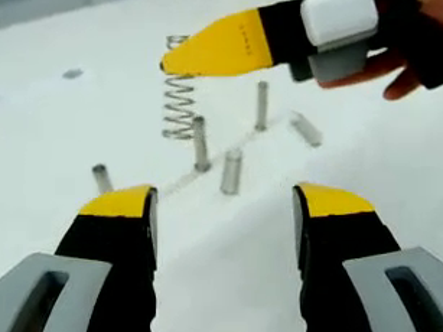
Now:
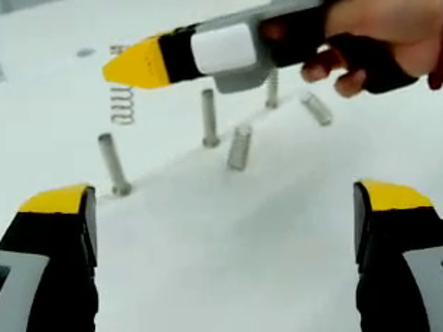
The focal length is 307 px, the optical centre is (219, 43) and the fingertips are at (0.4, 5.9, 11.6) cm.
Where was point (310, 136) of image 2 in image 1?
[301, 157]
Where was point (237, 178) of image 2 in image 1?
[229, 202]
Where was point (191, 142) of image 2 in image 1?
[182, 169]
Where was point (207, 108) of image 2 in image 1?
[198, 134]
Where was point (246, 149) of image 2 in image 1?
[238, 173]
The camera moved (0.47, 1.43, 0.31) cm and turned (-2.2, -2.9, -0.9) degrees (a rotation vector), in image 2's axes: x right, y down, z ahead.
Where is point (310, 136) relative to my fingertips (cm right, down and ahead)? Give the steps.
Same point in image 1: (301, 157)
Lens distortion: too large to triangulate
Estimated depth ≈ 28.5 cm
Right of the camera ≈ 9.0 cm
Down from the camera ≈ 9.2 cm
Offset = (right, down, depth) - fingertips = (9.0, 9.2, 28.5) - (0.4, 5.9, 11.6) = (8.6, 3.3, 16.9) cm
If I closed now, would that point be between the fingertips? no
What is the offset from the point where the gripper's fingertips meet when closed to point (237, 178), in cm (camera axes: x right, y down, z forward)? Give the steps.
Same point in image 1: (229, 202)
Lens distortion: too large to triangulate
Estimated depth ≈ 23.9 cm
Right of the camera ≈ 1.5 cm
Down from the camera ≈ 11.3 cm
Offset = (right, down, depth) - fingertips = (1.5, 11.3, 23.9) - (0.4, 5.9, 11.6) = (1.1, 5.4, 12.3) cm
If I closed now, would that point be between the fingertips? no
